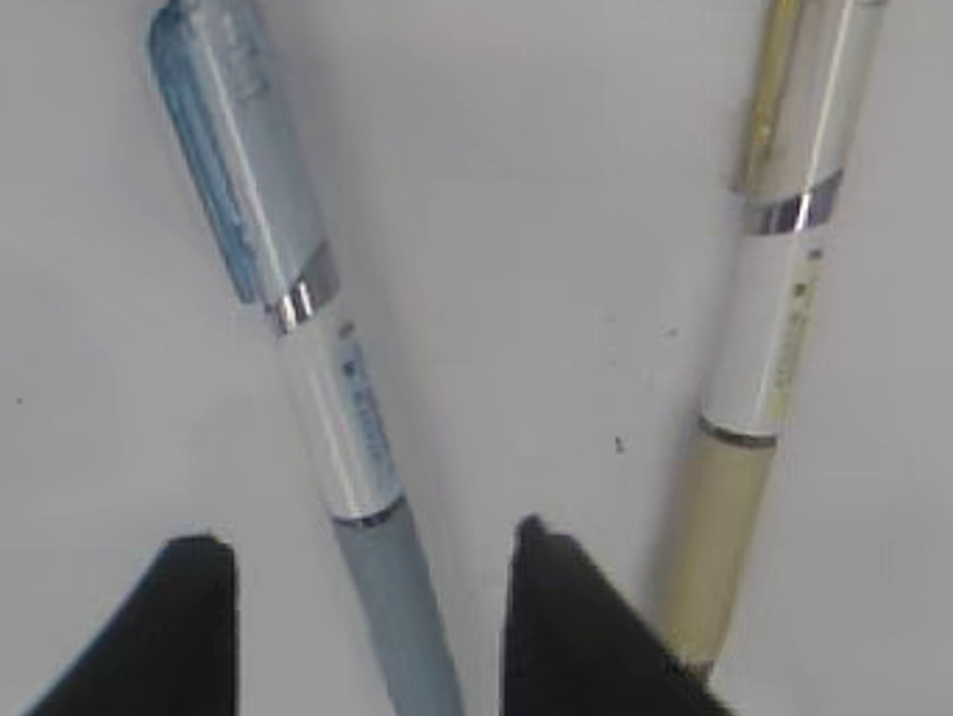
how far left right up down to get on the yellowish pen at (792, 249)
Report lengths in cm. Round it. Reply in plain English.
Shift it 6 cm to the right and 0 cm up.
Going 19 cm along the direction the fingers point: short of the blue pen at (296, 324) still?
no
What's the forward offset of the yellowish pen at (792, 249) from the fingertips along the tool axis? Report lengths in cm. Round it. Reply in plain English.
Roughly 9 cm ahead of the tips.
